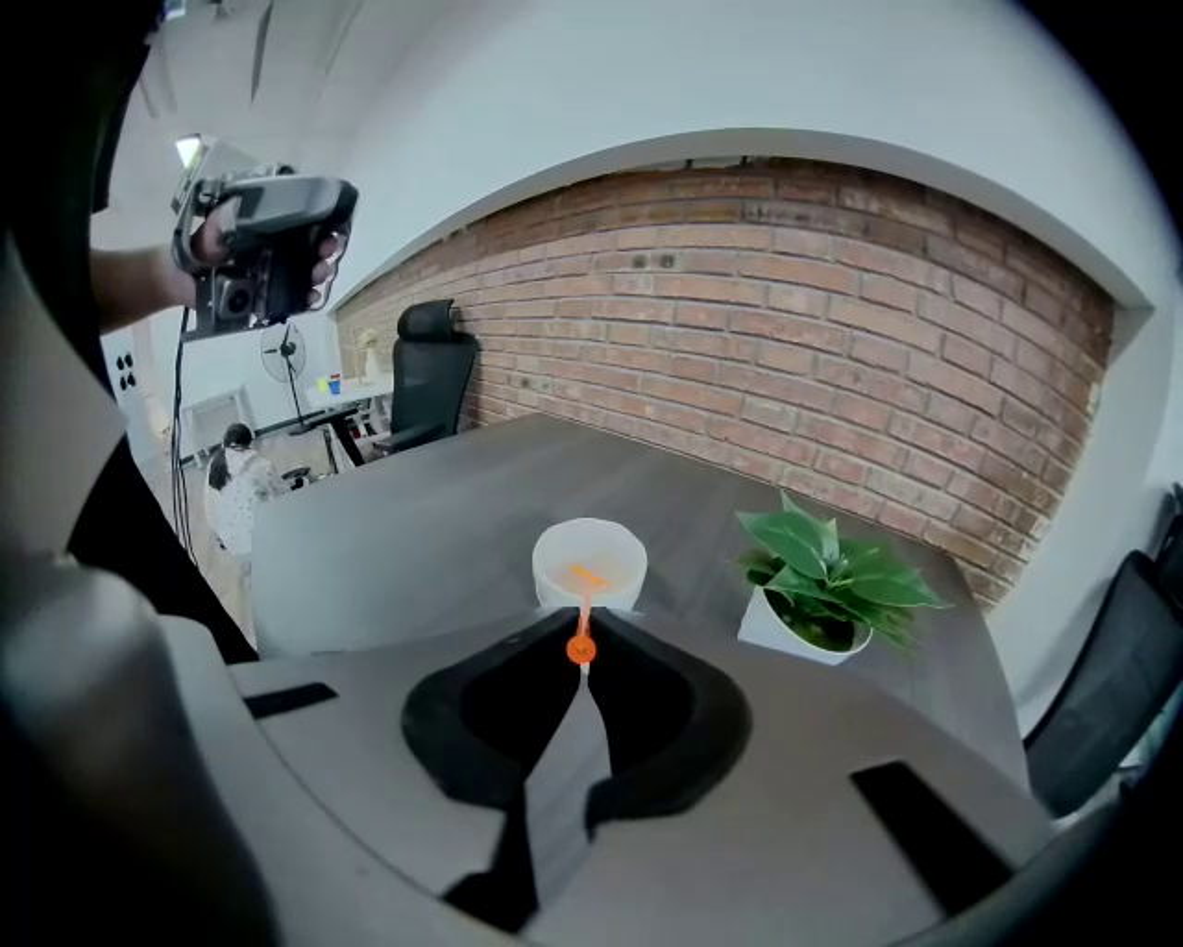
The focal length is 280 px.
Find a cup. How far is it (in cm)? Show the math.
Location: (601, 548)
Edges: (532, 560), (645, 565)
Apparent size = √((645 - 532)² + (565 - 560)²) = 113 px
Real size ≈ 9.9 cm
Distance from the camera = focal length × real size / apparent size = 280 × 9.9 / 113 = 24.5 cm
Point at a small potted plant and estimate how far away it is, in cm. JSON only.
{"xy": [823, 592], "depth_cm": 16.3}
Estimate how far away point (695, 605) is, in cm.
28.9
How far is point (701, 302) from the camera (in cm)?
51.7
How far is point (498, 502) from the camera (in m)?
0.44
